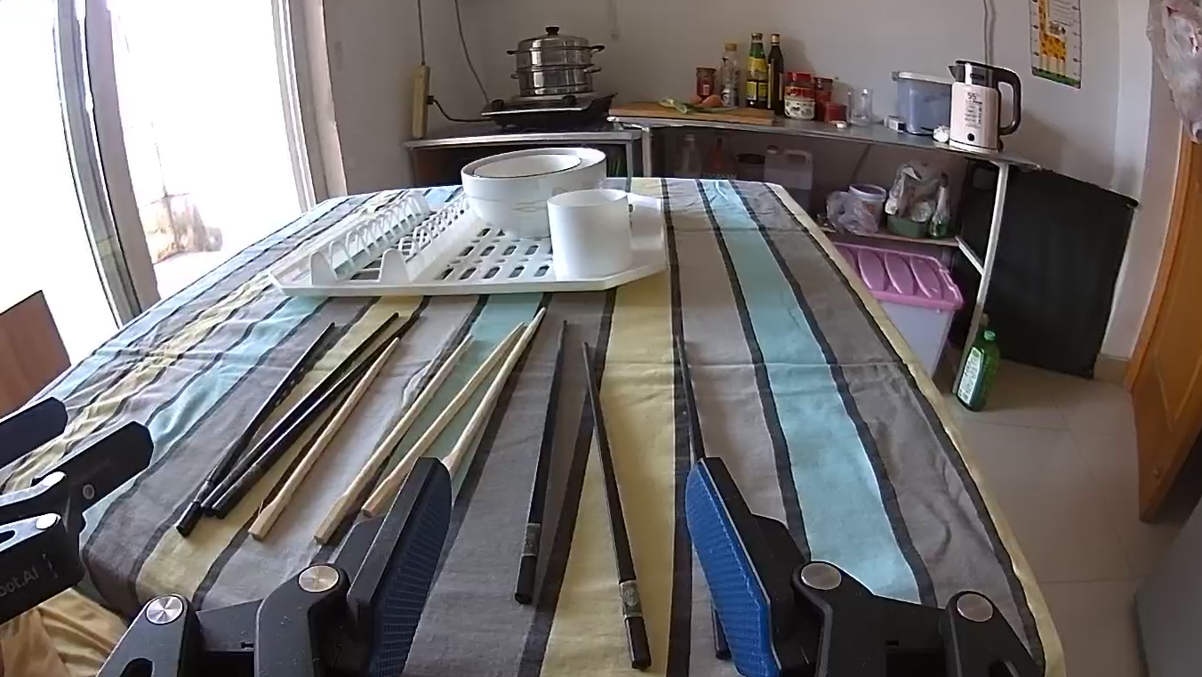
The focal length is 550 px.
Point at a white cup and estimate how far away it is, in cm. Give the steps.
Location: (590, 232)
Opposite edges: (550, 238), (630, 230)
Apparent span = √((630 − 550)² + (238 − 230)²) = 80 px
Actual span ≈ 6.1 cm
Depth = focal length × actual span / apparent span = 550 × 6.1 / 80 = 41.9 cm
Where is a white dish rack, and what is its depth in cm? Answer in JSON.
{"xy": [427, 236], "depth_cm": 49.9}
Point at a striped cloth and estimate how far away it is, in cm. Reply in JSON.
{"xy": [817, 409], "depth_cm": 26.4}
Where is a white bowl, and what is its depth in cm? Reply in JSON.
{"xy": [511, 188], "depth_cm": 48.3}
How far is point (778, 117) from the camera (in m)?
1.352
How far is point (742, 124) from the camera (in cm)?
117.7
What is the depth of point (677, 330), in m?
0.354
